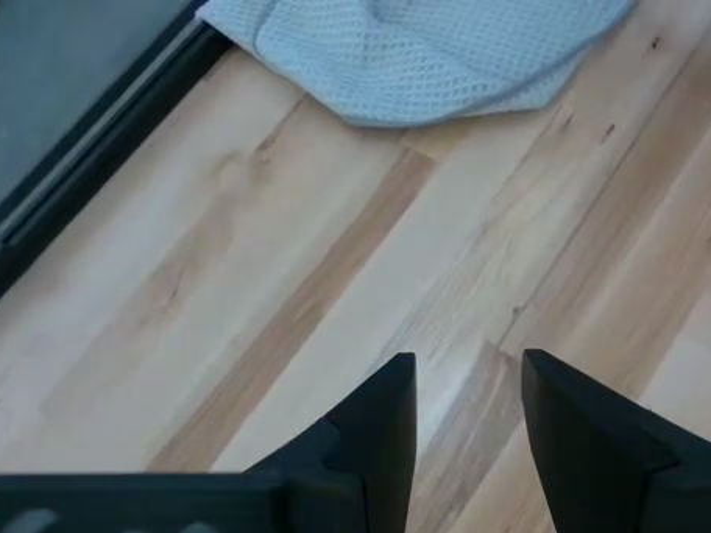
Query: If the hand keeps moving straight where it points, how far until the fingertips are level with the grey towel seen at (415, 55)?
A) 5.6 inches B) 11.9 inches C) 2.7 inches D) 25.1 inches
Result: B) 11.9 inches
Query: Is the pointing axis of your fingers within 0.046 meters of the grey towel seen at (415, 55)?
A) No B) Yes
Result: A) No
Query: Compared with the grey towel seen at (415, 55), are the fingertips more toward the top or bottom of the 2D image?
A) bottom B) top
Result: A) bottom
